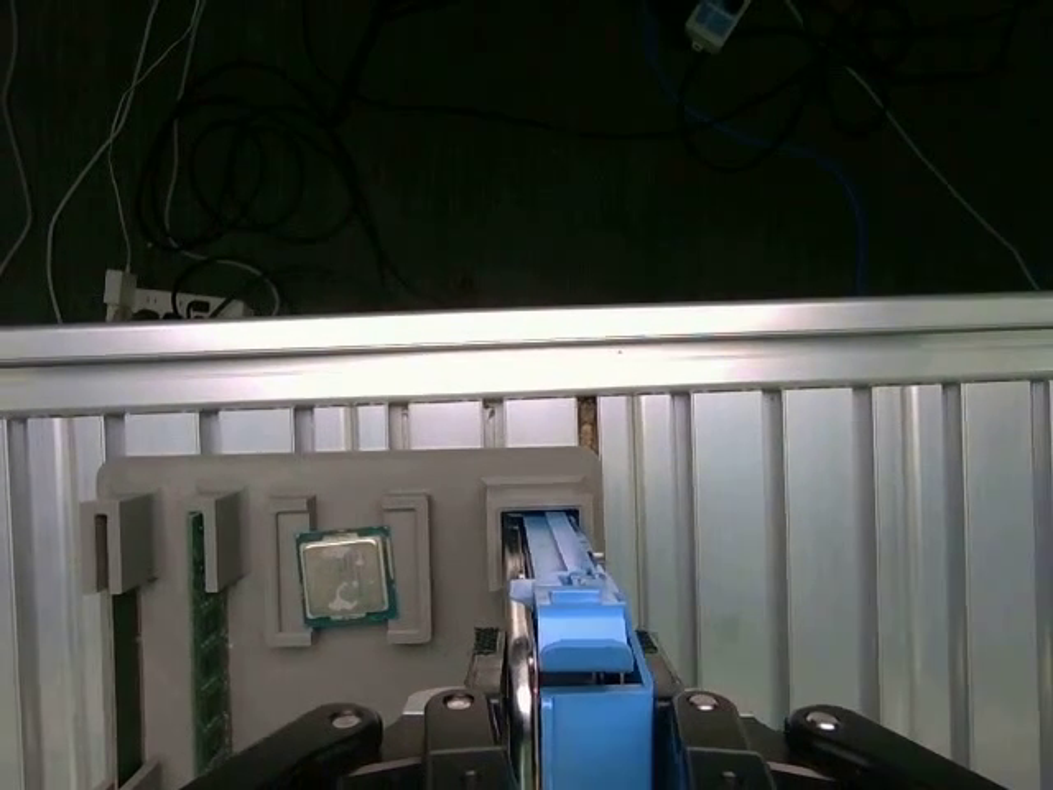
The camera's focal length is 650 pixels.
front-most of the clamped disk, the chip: clamped disk
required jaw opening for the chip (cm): 3.7
